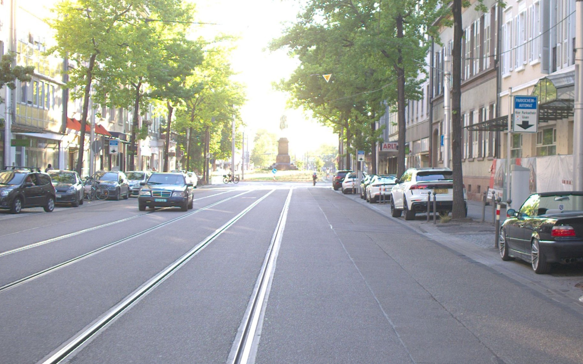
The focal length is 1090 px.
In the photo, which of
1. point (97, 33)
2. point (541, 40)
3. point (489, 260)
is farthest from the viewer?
point (97, 33)

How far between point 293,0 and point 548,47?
13.4 metres

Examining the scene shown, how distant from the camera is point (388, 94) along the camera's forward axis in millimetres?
66938

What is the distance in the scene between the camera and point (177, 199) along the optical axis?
38775 mm

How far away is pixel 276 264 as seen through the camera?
17.3 meters

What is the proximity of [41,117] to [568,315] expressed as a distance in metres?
48.5

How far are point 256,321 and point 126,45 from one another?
141 feet

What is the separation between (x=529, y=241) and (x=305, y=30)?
108 ft

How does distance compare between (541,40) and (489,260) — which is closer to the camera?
(489,260)

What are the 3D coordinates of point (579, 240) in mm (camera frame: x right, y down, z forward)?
(4311, 861, 16328)

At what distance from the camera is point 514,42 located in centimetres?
4720

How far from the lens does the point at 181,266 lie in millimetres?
16430

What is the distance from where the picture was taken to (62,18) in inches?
1918

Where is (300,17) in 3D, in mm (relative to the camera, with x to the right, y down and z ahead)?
(440, -7795, 52070)

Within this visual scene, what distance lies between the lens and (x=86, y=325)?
1029 cm

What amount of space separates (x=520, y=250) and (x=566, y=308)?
22.5ft

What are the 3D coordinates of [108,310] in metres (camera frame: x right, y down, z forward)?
(-1.91, 1.34, 11.39)

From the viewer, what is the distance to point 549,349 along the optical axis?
9621 millimetres

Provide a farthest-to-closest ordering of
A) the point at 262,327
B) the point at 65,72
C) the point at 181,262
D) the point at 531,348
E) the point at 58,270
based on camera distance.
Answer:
the point at 65,72, the point at 181,262, the point at 58,270, the point at 262,327, the point at 531,348

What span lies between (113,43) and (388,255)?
32.4 m

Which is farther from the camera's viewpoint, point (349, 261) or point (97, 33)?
point (97, 33)

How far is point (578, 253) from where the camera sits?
641 inches

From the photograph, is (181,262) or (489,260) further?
(489,260)
